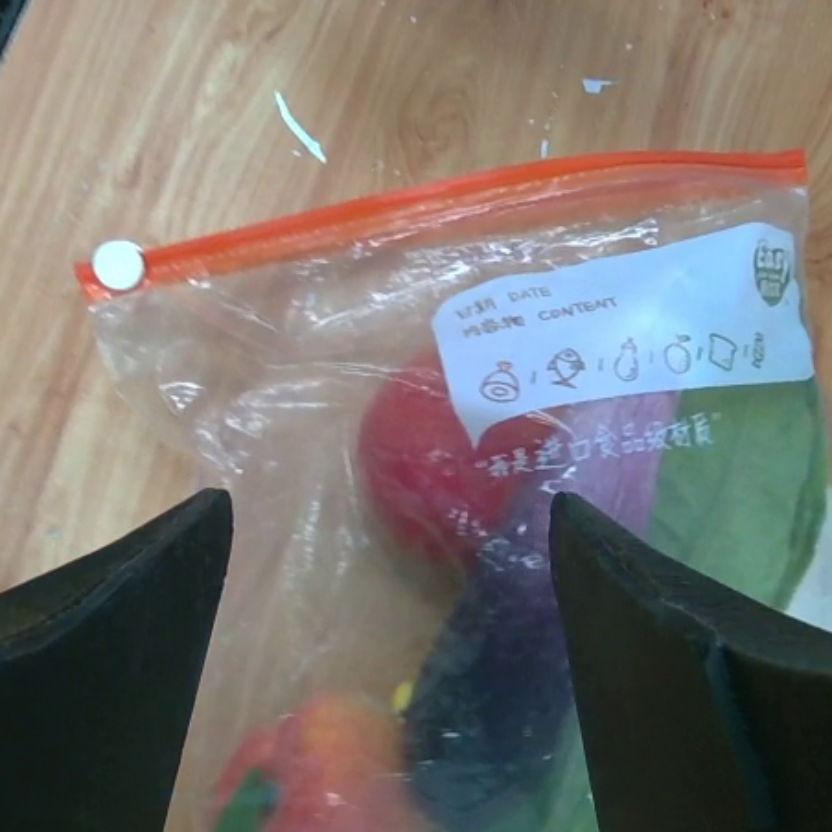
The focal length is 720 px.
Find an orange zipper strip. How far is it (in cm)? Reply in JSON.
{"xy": [405, 210], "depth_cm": 21.6}
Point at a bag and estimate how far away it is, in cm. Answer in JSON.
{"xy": [396, 367], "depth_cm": 23.4}
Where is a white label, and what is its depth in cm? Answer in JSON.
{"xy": [700, 312], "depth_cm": 21.0}
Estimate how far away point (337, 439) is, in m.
0.266
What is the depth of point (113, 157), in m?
0.272
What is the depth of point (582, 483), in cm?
18.6
